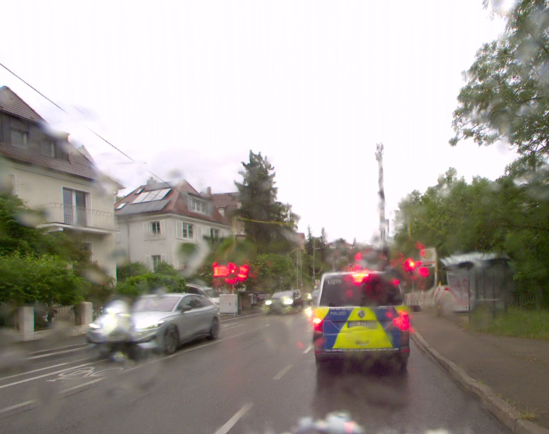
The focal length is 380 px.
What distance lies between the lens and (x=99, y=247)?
25936mm

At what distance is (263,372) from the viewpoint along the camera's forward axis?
23.3 feet

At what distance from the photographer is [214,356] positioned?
9179mm

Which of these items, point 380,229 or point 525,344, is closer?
point 525,344

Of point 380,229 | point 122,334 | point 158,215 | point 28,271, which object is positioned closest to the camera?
point 122,334

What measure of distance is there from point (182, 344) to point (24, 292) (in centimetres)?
612

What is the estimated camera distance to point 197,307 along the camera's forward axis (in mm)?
11323

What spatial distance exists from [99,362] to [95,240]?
18117 millimetres

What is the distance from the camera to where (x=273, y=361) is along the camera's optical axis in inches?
328

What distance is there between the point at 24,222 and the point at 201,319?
9.45 meters

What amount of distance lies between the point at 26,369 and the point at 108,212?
767 inches

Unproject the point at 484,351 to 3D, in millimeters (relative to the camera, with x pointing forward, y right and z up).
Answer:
(7544, 4671, -2888)

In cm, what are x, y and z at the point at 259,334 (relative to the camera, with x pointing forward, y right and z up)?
(1390, -52, -423)

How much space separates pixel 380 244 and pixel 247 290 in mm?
27754

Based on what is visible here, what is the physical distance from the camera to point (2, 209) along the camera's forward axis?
664 inches

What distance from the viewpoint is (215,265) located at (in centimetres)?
3016

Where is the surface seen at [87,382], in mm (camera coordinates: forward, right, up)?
(6955, -3170, -2842)

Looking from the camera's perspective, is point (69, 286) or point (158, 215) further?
point (158, 215)

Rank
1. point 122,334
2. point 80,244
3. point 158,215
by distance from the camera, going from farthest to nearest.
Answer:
point 158,215, point 80,244, point 122,334

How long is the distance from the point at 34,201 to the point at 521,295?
27.0 meters

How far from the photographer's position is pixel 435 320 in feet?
50.3

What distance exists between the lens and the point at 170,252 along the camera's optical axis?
36.7 meters

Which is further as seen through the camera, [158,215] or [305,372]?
[158,215]
